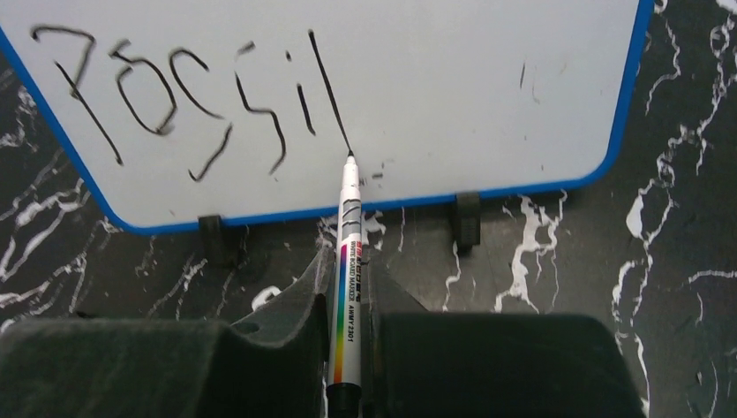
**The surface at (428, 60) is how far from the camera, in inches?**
~7.1 in

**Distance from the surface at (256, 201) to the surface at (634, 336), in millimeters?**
~218 mm

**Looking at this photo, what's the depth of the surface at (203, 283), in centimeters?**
~24.8 cm

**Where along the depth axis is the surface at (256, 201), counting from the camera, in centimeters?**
~22.4 cm

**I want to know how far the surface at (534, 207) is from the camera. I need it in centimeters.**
~23.4 cm

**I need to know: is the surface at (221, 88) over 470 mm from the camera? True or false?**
False

